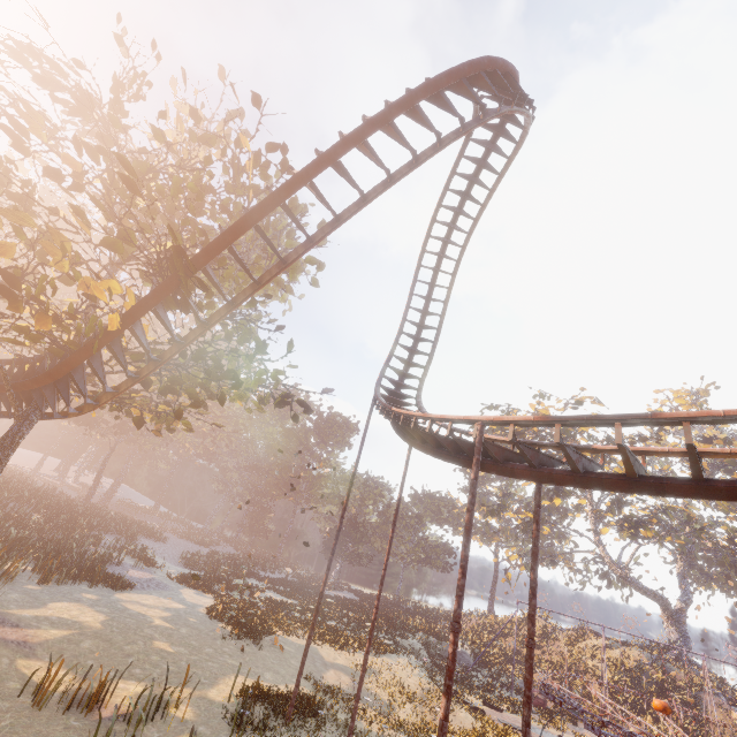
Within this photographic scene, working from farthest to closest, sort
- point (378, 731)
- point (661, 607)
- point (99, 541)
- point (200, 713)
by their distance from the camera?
point (661, 607), point (99, 541), point (378, 731), point (200, 713)

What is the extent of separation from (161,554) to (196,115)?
4296 cm

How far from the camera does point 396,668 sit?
21.8m

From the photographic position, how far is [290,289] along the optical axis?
16.8 metres

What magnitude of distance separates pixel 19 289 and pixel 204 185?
601 centimetres

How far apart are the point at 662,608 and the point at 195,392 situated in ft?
165

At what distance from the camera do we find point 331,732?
12234mm

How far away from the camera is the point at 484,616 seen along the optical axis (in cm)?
4650

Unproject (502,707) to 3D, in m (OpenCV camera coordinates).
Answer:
(8.53, 21.56, 23.42)

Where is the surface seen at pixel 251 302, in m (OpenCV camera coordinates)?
(-3.46, -1.96, 10.90)

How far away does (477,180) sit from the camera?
1800 cm

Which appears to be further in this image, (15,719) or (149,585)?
(149,585)

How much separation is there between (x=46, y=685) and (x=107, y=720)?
7.52 ft

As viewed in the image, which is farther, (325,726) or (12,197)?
(325,726)

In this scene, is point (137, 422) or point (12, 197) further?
point (137, 422)

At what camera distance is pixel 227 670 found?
14859 millimetres

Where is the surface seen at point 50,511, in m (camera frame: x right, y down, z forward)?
(-28.65, 12.90, 33.16)

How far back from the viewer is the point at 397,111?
31.6 ft

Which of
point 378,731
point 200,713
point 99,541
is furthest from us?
point 99,541

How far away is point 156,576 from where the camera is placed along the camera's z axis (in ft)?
88.8

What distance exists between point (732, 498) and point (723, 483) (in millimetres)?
233

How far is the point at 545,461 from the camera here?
819 cm

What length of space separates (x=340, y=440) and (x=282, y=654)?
159 ft
